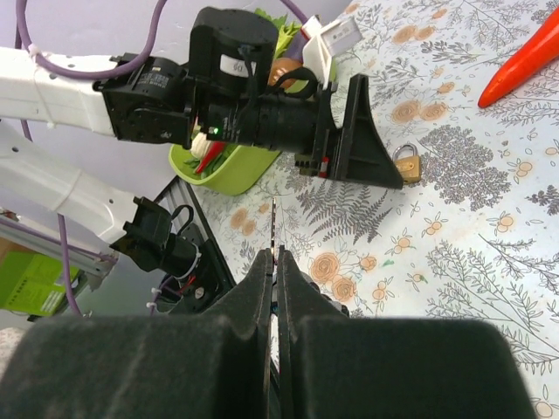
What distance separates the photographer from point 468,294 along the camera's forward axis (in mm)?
296

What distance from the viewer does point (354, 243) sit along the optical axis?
0.402m

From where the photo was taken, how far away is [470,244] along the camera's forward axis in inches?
12.45

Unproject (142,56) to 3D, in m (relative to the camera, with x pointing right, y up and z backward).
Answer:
(-0.127, 0.145, -0.314)

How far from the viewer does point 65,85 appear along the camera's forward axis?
298mm

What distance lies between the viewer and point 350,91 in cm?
31.3

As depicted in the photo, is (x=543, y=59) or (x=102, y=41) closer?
(x=543, y=59)

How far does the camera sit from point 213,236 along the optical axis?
0.610 meters

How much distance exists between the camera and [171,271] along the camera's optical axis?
1.808ft

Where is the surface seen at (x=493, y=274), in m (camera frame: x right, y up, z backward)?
(0.183, -0.052, -0.291)

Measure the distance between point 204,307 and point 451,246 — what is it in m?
0.352

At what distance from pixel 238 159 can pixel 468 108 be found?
12.76 inches

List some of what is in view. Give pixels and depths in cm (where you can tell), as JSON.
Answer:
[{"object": "brass padlock", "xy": [403, 162], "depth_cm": 40.1}, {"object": "key", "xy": [272, 225]}]

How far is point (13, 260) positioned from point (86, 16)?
0.542m

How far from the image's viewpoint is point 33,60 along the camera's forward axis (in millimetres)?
302

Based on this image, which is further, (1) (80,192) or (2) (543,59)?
(1) (80,192)

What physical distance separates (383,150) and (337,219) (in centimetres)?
12.4

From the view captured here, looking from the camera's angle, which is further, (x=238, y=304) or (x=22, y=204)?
(x=22, y=204)
